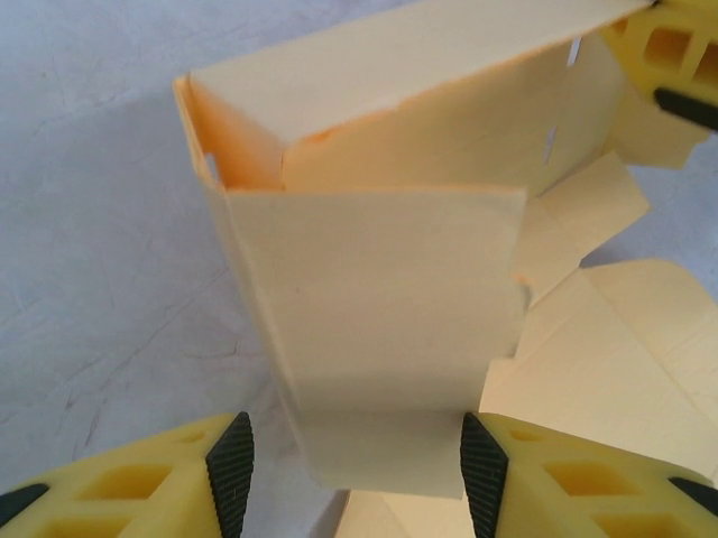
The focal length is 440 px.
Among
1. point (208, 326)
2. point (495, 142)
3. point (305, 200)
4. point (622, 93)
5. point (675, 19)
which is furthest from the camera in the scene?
point (622, 93)

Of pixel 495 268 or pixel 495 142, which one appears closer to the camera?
pixel 495 268

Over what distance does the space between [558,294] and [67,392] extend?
18.9 centimetres

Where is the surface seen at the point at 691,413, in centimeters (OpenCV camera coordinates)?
(14.7, 6.2, 18.8)

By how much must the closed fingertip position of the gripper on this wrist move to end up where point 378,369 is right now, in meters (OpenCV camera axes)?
(0.004, -0.017, -0.010)

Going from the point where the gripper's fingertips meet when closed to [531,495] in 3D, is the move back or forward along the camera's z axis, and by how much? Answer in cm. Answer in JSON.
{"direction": "back", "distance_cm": 3.3}

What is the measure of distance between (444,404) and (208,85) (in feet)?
0.256

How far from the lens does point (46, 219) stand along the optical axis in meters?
0.145

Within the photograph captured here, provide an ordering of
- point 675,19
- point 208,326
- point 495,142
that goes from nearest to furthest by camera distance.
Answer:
point 675,19 → point 208,326 → point 495,142

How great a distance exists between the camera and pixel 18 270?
13.7 cm

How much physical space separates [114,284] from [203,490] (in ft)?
0.332

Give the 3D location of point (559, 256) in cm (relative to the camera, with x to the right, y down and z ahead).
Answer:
(9.5, -0.7, 20.2)

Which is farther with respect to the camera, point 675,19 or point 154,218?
point 154,218

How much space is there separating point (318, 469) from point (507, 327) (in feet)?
0.210

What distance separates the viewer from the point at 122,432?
0.131m

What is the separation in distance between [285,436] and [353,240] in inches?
4.07

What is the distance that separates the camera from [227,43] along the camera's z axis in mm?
196

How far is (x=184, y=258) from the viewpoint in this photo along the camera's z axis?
0.156m

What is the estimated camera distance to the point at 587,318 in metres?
0.192

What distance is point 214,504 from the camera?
0.071 meters

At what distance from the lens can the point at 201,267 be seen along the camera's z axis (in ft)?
0.514

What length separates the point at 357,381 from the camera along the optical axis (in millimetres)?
85

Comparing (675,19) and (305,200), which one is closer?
(305,200)

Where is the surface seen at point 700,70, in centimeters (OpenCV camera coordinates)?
(8.7, -5.0, 10.9)

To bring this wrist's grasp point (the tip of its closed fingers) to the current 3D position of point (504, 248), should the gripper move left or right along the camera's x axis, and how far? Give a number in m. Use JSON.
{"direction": "right", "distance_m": 0.022}

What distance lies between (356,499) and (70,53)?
0.642 feet

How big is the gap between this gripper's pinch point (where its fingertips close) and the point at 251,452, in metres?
0.023
